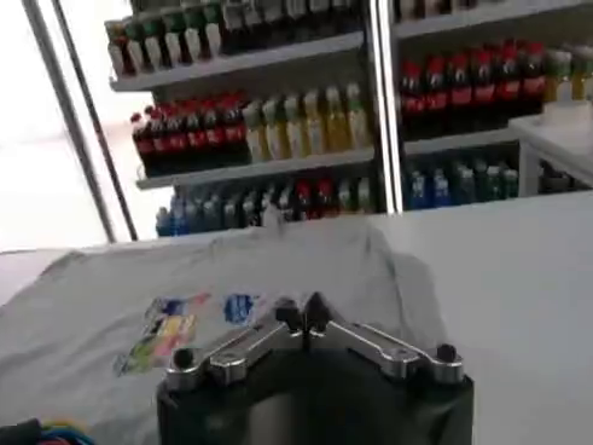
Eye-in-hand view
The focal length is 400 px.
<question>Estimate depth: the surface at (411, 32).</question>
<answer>~120.9 cm</answer>
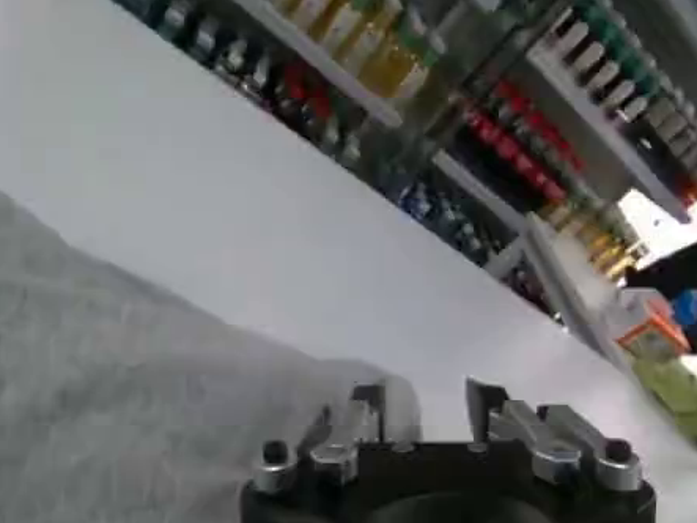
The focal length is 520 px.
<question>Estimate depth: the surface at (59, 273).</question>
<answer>~24.2 cm</answer>
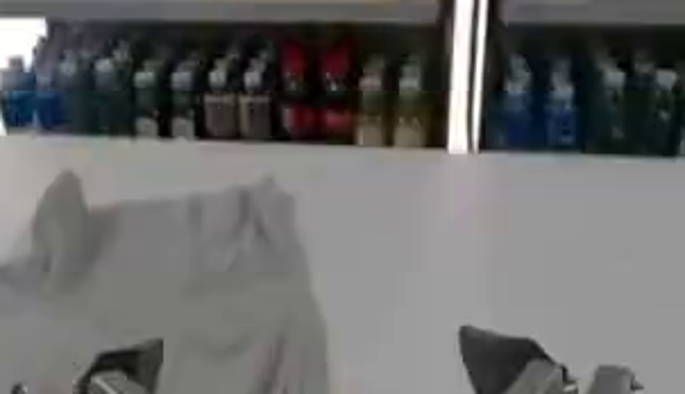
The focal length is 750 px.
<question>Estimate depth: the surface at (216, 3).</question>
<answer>~131.4 cm</answer>
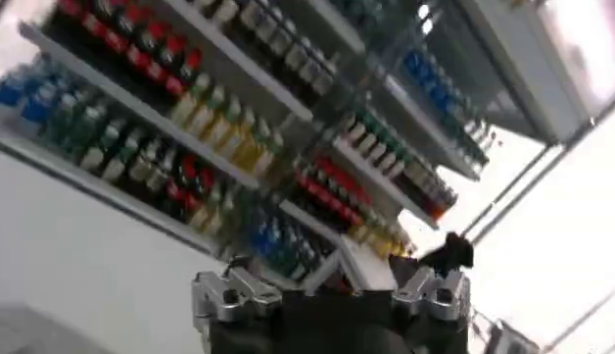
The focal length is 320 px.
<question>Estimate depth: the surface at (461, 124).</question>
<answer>~160.4 cm</answer>
